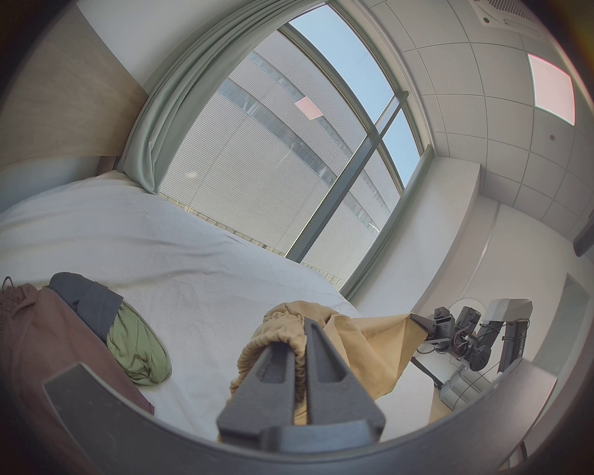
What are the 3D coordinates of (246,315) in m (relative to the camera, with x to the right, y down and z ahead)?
(-0.159, 0.248, 0.470)

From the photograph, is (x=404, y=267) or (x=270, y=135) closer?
(x=270, y=135)

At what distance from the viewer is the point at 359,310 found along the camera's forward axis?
195.0 centimetres

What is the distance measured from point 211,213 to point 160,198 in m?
0.40

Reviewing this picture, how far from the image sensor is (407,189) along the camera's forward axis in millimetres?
1975

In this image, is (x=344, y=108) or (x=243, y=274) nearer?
(x=243, y=274)

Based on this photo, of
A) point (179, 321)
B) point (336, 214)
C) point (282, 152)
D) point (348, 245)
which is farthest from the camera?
point (348, 245)

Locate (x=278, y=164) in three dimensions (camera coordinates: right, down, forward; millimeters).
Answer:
(-149, -600, 1248)

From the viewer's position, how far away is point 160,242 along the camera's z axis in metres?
0.47

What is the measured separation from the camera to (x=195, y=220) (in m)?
0.89

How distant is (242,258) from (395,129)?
239.8cm

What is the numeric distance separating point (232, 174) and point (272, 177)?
32.9cm

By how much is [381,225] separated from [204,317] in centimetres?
233.9

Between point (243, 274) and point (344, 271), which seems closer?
point (243, 274)

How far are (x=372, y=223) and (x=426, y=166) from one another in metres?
1.39

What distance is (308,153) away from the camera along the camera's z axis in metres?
1.33

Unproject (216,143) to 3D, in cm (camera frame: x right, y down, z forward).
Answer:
(-55.5, -65.8, 94.7)

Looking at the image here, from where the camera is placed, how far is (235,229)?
4.189 ft

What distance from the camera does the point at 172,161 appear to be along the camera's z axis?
0.76 metres

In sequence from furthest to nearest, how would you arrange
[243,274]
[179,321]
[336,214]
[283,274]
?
[336,214]
[283,274]
[243,274]
[179,321]

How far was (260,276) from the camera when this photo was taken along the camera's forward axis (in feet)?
2.62

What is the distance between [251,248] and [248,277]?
43.0cm

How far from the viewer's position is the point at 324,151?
1395 mm
